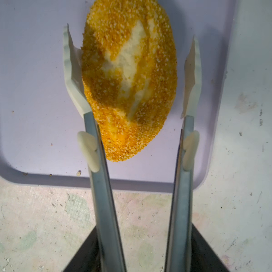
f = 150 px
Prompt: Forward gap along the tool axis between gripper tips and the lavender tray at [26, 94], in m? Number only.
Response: 0.123

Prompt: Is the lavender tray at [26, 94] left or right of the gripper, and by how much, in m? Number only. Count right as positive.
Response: -0.132

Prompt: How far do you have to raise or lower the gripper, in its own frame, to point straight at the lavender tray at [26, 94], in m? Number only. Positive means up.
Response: 0.054

